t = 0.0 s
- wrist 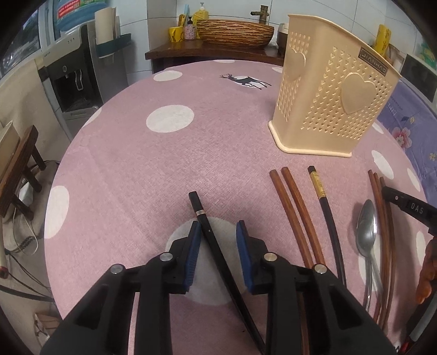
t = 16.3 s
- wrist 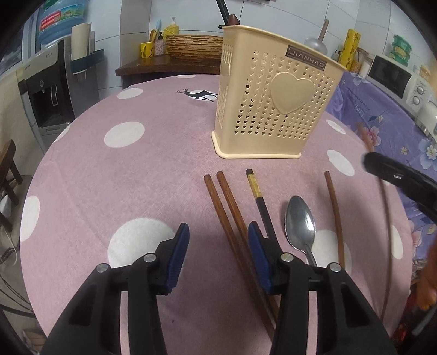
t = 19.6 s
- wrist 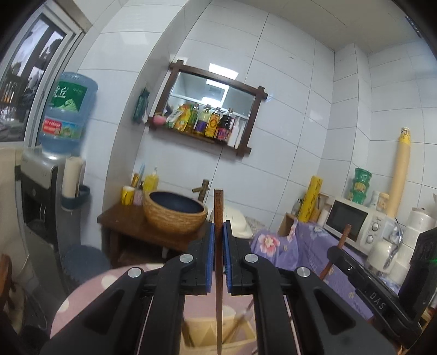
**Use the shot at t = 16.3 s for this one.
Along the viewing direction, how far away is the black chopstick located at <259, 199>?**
About 16.9 cm.

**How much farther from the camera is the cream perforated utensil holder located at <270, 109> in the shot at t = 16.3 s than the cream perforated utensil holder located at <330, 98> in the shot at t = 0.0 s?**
4.2 cm.

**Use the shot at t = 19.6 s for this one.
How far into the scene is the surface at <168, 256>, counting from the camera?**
About 100.1 cm.

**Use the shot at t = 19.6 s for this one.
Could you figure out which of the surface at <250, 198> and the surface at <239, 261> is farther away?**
The surface at <250, 198>.

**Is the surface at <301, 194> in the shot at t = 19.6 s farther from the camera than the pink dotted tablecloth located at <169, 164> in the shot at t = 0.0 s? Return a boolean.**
True

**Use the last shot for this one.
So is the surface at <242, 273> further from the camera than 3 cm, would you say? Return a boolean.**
True

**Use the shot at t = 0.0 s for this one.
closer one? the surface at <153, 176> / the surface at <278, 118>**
The surface at <153, 176>.

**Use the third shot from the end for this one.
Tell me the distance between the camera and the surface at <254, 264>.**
About 7.2 cm.

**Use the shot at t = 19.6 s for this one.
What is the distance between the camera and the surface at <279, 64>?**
About 112.6 cm.

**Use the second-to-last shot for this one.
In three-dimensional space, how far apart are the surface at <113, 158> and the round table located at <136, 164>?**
About 3.9 cm.

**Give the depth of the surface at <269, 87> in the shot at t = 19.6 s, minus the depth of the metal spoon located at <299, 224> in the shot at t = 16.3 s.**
101.5 cm.

